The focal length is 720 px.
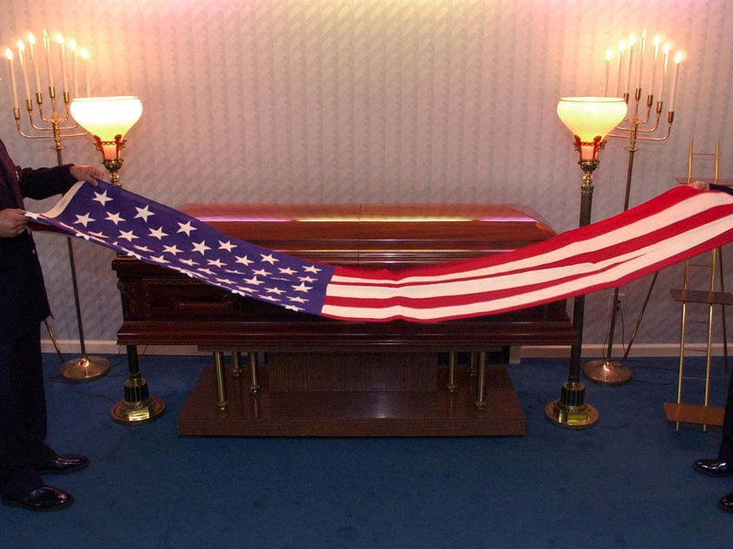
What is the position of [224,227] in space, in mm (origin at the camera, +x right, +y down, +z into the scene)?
(-585, -193, 2980)

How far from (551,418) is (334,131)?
1.84 metres

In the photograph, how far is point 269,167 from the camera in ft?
12.6

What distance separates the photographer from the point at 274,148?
383cm

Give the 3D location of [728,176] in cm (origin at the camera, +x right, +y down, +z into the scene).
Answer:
(199, -54, 388)

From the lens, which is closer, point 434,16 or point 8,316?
point 8,316

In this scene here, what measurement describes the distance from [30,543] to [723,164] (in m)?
3.73

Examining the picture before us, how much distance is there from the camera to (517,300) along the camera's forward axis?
2433mm

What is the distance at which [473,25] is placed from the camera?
364cm

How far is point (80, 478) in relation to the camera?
2.94 meters

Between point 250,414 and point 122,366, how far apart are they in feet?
3.90

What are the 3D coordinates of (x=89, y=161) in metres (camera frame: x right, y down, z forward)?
(-1.48, -0.61, 3.89)

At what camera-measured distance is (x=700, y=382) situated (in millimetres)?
3809

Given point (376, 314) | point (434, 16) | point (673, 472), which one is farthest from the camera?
point (434, 16)

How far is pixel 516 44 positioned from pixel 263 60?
4.28 feet

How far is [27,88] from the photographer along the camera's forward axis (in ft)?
12.1

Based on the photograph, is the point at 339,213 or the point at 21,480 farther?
the point at 339,213

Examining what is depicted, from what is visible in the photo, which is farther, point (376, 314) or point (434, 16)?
point (434, 16)

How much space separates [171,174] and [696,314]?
3.11 metres

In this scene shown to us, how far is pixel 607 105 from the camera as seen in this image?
2.90 metres

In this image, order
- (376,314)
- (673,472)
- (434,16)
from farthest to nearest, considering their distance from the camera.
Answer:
(434,16) → (673,472) → (376,314)

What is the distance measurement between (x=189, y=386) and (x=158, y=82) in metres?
1.60

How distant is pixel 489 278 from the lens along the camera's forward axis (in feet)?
8.68
